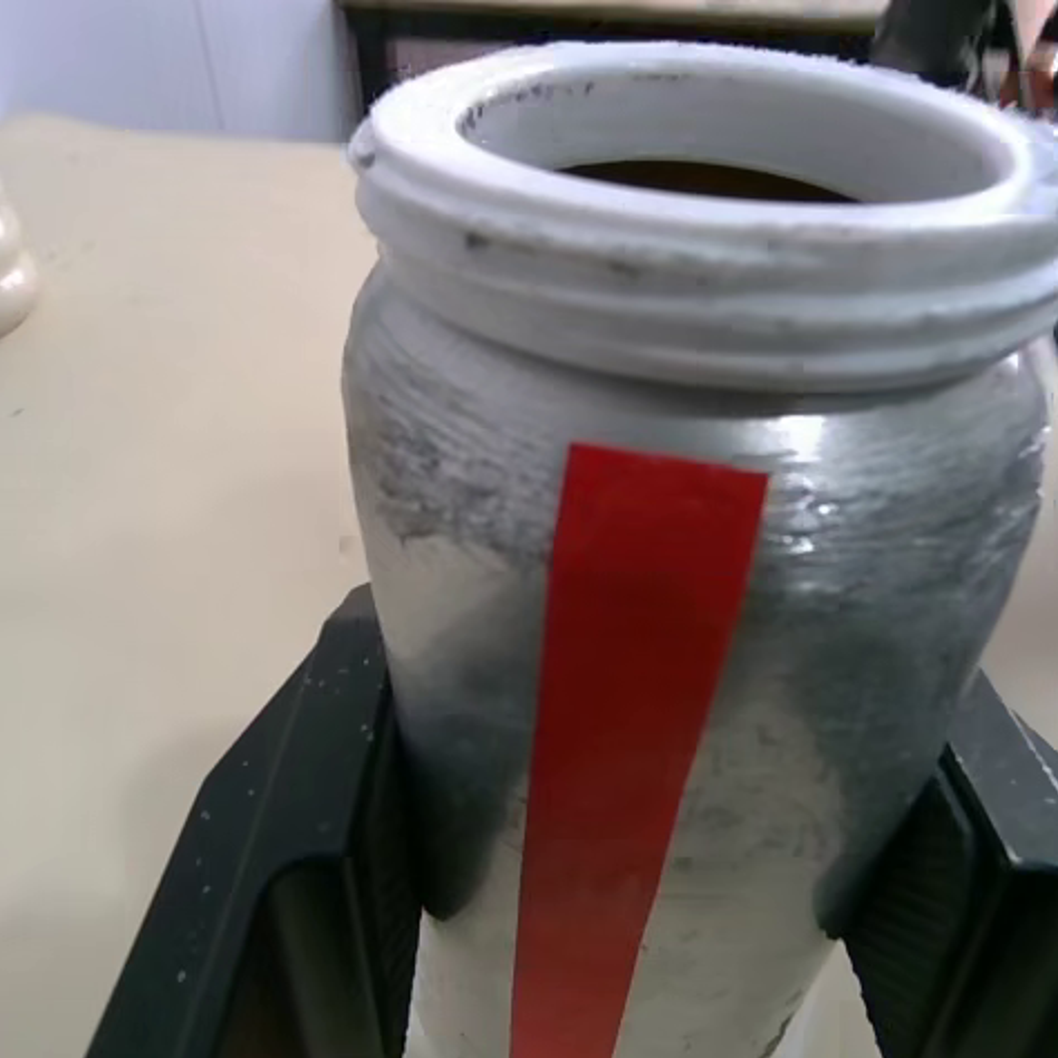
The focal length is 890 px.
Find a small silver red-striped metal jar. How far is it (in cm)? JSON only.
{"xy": [581, 356], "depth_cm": 5.0}
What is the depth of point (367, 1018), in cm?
6.5
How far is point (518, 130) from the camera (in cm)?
6.3
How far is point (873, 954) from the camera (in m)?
0.07
